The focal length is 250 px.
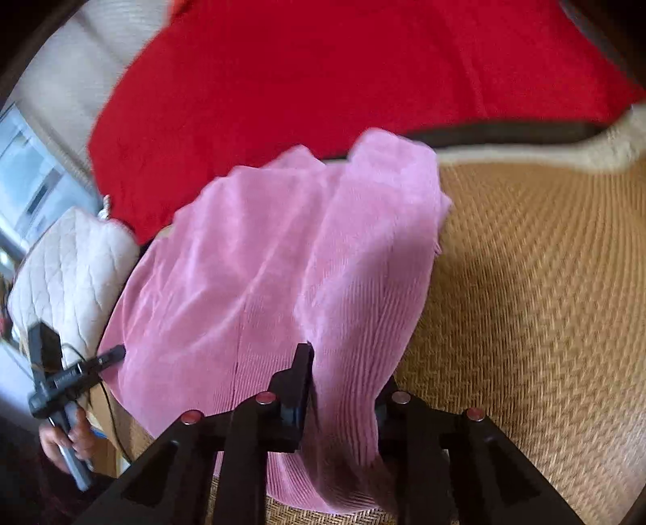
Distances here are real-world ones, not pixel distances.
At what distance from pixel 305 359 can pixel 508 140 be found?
0.29 metres

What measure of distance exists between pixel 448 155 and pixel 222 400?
0.29 meters

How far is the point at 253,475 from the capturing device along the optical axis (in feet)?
0.15

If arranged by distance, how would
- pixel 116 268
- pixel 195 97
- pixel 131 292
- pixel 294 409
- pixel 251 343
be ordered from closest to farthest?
pixel 294 409, pixel 251 343, pixel 131 292, pixel 195 97, pixel 116 268

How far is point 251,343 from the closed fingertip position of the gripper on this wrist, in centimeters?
5.2

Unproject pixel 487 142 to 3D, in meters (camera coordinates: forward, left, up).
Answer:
(0.198, -0.175, 0.154)

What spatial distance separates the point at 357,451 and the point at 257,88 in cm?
41.2

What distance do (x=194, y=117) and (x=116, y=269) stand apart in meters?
0.38

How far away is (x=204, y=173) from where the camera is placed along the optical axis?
356mm

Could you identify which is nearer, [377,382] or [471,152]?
[377,382]

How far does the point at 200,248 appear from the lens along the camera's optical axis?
19.9 centimetres

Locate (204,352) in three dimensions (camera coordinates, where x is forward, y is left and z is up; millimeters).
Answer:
(156, 86, -49)

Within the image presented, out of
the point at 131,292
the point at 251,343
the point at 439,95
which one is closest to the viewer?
the point at 251,343

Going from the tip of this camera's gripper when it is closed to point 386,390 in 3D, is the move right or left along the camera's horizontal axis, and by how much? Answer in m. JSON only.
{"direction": "right", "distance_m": 0.020}

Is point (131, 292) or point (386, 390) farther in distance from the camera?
point (131, 292)

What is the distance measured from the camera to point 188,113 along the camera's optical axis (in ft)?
1.05

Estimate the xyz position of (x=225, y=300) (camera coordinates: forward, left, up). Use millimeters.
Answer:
(172, 75, -13)

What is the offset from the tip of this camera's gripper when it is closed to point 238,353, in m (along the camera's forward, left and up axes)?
(0.019, 0.058, -0.009)

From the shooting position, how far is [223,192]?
0.717ft

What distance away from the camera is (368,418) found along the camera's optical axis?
77 mm

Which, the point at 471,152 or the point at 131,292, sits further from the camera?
the point at 131,292

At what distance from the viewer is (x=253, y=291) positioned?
0.552ft

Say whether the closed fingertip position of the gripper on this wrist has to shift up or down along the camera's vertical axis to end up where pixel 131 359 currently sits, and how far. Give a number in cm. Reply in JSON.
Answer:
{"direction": "down", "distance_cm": 4.4}

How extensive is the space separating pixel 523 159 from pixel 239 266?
0.28 metres

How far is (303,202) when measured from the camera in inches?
7.50

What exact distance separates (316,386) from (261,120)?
0.35 metres

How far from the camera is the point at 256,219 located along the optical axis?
0.20m
